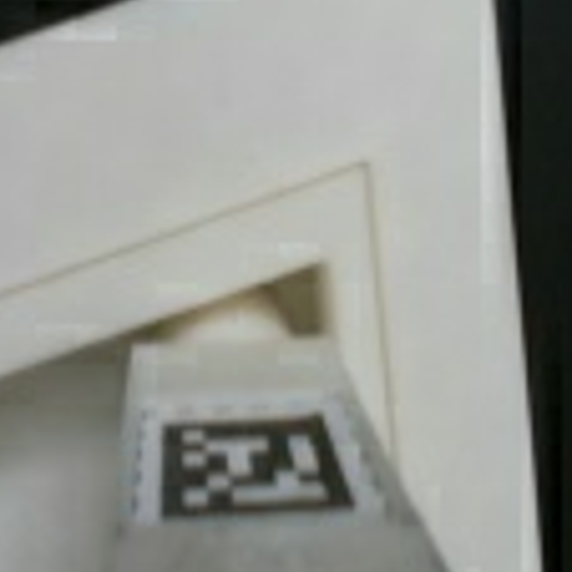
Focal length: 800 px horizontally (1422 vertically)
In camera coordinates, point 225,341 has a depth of 13 cm.
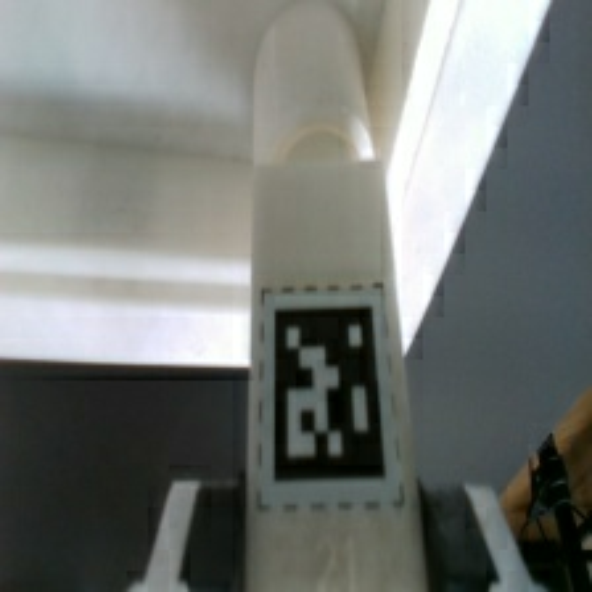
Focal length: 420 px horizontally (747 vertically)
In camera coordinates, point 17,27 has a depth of 12 cm.
